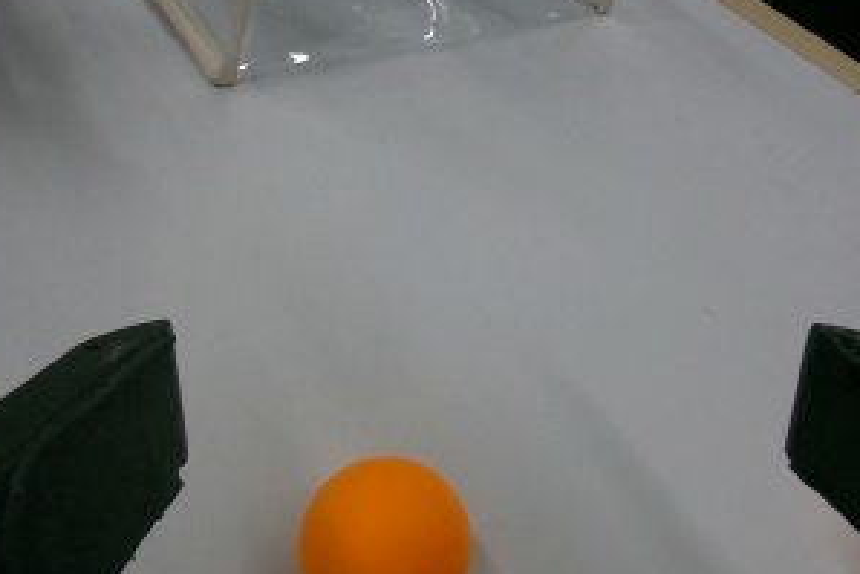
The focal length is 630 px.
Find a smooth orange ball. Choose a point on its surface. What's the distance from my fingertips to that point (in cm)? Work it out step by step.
Where the fingertips would meet: at (481, 352), depth ≈ 11.2 cm
Smooth orange ball: at (388, 526), depth ≈ 13.4 cm
Forward = object depth - fingertip depth = 13.4 - 11.2 = 2.2 cm
Right of the fingertips ≈ -1.8 cm
Down from the fingertips ≈ 3.9 cm
Straight-line distance = sqrt(forward^2 + right^2 + down^2) = sqrt(2.2^2 + (-1.8)^2 + 3.9^2) = 4.8 cm
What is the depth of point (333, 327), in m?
0.206
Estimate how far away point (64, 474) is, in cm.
6.1
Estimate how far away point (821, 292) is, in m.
0.258
